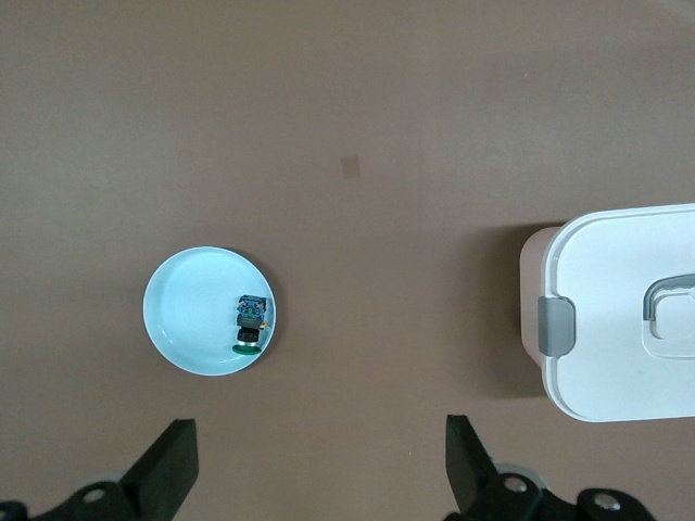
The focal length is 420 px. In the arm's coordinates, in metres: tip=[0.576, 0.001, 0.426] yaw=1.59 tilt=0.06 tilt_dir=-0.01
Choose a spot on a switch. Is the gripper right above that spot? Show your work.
Switch: pixel (251, 321)
Going straight down, the gripper lands at: (344, 264)
Offset right in the image: about -0.128 m
Offset up in the image: about -0.073 m
Image right, in the arm's axes = (cos(yaw), sin(yaw)) = (cos(1.59), sin(1.59)) = (-0.019, 1.000)
Image up, in the arm's axes = (-sin(yaw), cos(yaw)) = (-1.000, -0.019)
Move = offset right * image right + offset up * image up = -0.128 * (-0.019, 1.000) + (-0.073) * (-1.000, -0.019) = (0.075, -0.127) m
Goal = tip + move = (0.576, 0.001) + (0.075, -0.127) = (0.651, -0.126) m
Length of the move = sqrt(0.075^2 + (-0.127)^2) = 0.147 m
Lined up (within 0.02 m)? 0.147 >= 0.02, so no
